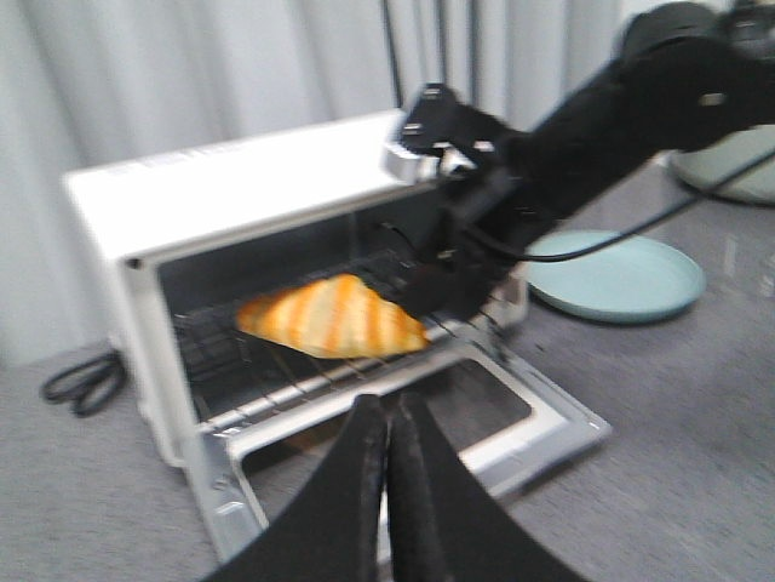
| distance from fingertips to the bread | 33.8 centimeters |
